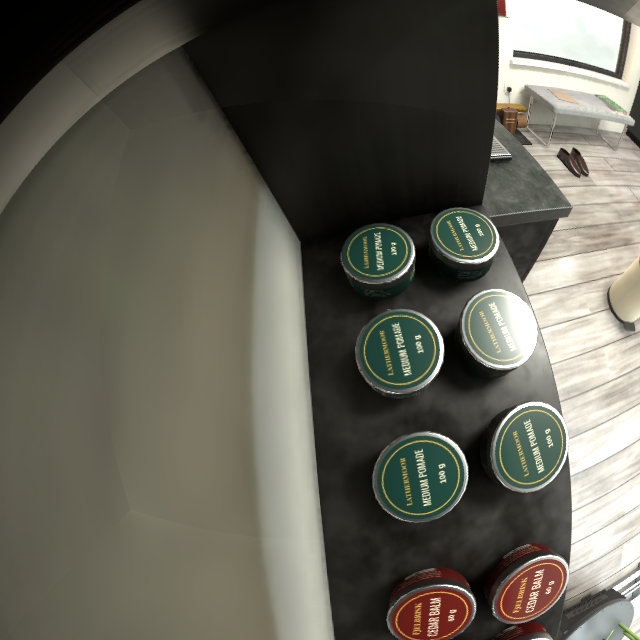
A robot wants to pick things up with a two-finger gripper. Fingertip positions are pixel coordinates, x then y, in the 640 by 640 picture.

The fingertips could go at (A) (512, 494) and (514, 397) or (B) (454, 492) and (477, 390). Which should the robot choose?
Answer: A

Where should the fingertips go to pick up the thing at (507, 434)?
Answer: [[507, 497], [524, 395]]

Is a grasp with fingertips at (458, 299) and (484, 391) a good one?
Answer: Yes

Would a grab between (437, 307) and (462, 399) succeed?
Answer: No

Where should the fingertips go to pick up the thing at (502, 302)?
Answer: [[455, 307], [525, 370]]

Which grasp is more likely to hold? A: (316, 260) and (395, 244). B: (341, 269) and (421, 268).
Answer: B

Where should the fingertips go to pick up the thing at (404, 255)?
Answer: [[339, 275], [422, 260]]

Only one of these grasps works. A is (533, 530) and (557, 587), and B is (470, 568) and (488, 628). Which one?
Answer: A

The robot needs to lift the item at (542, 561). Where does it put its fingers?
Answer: [[480, 607], [559, 544]]

